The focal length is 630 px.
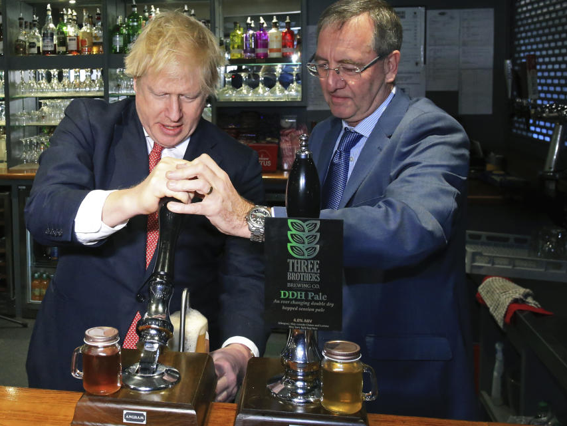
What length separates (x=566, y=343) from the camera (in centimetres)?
224

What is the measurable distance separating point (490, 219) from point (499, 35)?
2.33 meters

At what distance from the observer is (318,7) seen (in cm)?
548

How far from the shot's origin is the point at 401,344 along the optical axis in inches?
66.2

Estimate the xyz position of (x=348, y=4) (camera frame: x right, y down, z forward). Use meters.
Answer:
(0.18, -0.59, 1.79)

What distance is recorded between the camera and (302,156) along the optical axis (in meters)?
1.13

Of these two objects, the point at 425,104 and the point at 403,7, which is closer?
the point at 425,104

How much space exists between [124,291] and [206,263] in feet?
0.86

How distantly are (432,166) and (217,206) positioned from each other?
1.75 feet

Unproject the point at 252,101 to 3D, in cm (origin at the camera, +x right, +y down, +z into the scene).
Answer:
(-25, -93, 527)

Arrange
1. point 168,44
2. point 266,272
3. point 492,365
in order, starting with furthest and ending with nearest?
point 492,365
point 168,44
point 266,272

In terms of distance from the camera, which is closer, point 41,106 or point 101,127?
point 101,127

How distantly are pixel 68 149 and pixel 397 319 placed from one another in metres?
1.00

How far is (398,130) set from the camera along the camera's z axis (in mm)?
1671

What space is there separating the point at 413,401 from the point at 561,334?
2.97 ft

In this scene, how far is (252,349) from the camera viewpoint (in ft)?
5.60

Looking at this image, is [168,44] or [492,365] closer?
[168,44]

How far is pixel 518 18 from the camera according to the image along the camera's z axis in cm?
526

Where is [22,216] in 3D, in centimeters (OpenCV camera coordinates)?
(-207, 3, 500)

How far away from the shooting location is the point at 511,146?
543 centimetres

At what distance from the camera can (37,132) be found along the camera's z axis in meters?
5.74

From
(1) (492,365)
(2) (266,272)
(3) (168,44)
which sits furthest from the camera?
(1) (492,365)

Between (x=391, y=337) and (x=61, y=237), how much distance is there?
35.1 inches
